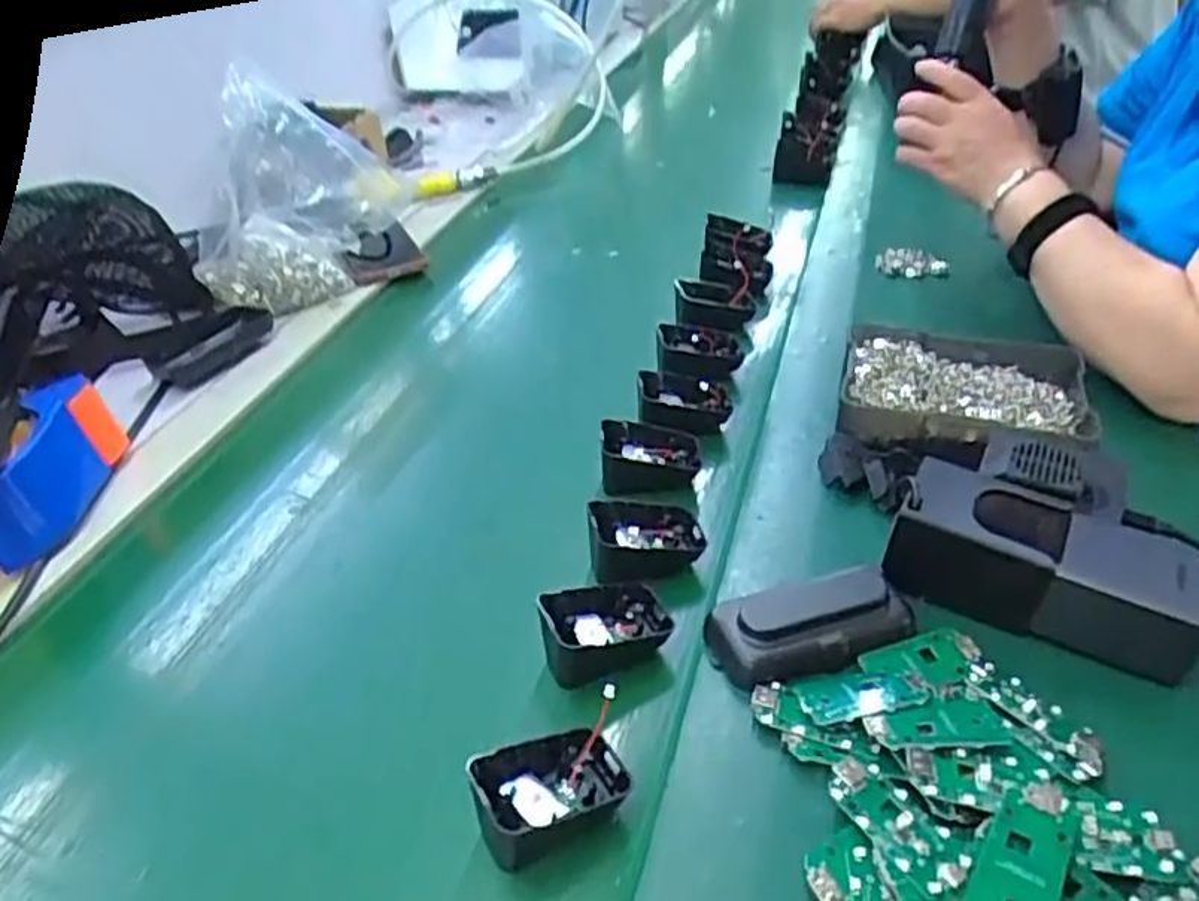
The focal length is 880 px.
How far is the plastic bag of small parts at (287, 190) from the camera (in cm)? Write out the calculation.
Edge pixels: (252, 64), (252, 307)
Physical size ≈ 22.7 cm
Size in the image = 307 − 64 = 243 px
Distance from the camera = focal length × physical size / size in the image = 880 × 22.7 / 243 = 82.2 cm
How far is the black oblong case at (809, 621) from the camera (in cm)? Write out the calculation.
Edge pixels: (709, 651), (909, 603)
Physical size ≈ 10.9 cm
Size in the image = √((909 − 709)² + (651 − 603)²) = 206 px
Distance from the camera = focal length × physical size / size in the image = 880 × 10.9 / 206 = 46.6 cm
